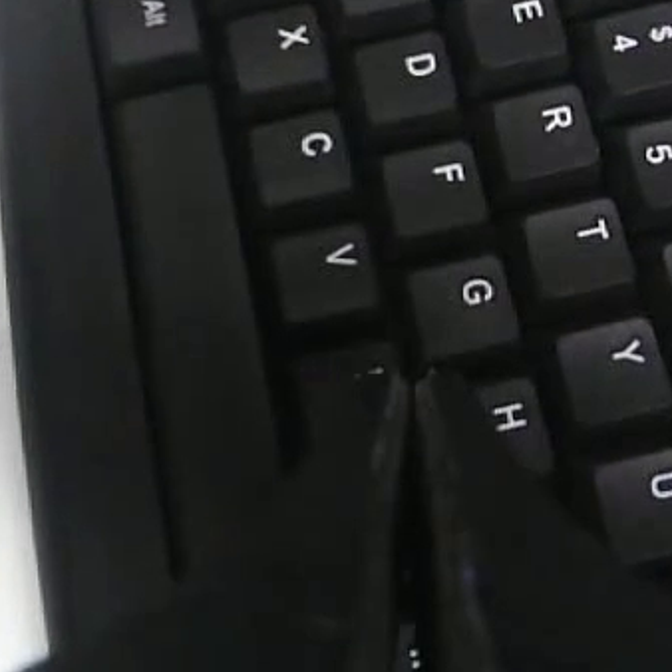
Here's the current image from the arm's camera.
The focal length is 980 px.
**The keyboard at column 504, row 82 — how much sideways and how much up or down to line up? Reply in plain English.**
Translate 0.016m to the right and 0.040m up.

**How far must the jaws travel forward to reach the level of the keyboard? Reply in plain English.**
0.052m from the fingertips.

